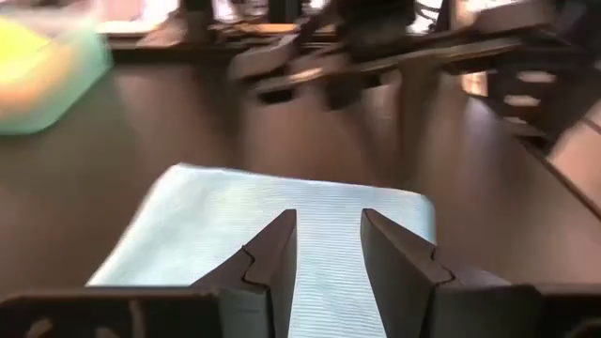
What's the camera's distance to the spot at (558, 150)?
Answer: Around 12 inches.
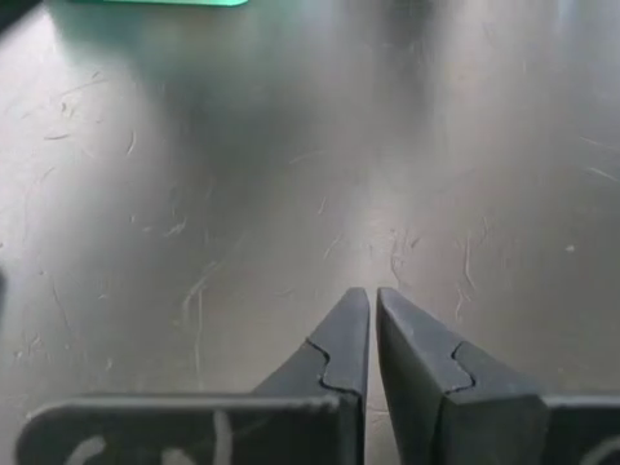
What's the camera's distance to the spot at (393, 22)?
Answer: Around 13 inches.
